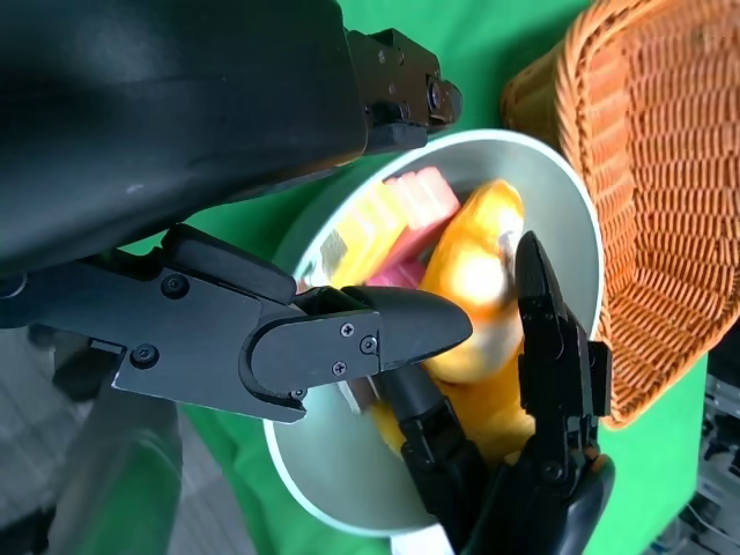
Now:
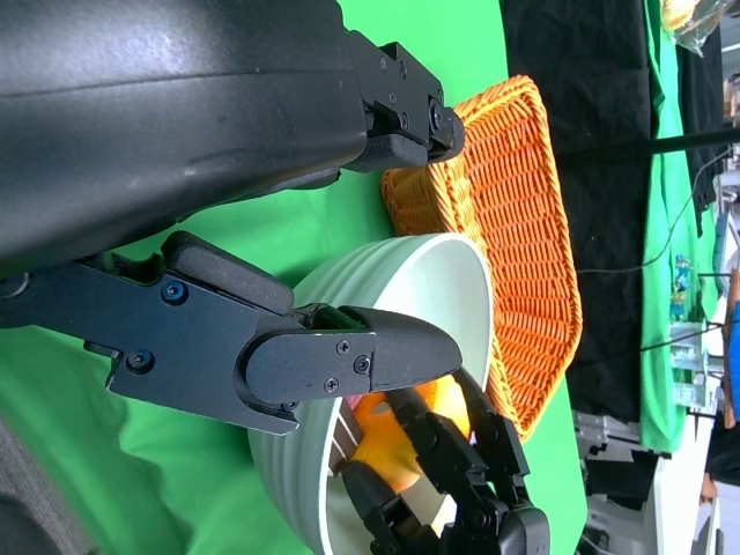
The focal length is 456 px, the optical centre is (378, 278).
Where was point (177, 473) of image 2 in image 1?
hidden
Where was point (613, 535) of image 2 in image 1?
[726, 513]
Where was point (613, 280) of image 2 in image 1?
out of view
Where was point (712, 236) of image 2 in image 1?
out of view
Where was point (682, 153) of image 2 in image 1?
out of view
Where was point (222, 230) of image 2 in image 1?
hidden
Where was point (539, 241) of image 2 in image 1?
[712, 187]
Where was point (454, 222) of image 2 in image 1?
[579, 163]
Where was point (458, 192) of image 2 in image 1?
[609, 112]
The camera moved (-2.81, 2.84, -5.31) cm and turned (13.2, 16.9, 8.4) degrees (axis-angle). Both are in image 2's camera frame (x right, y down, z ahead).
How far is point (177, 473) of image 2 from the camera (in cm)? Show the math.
In image 1: hidden, so can't triangulate
Estimated depth ≈ 25.8 cm
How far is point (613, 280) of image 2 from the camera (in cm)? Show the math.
In image 1: out of view, so can't triangulate
Estimated depth ≈ 89.5 cm
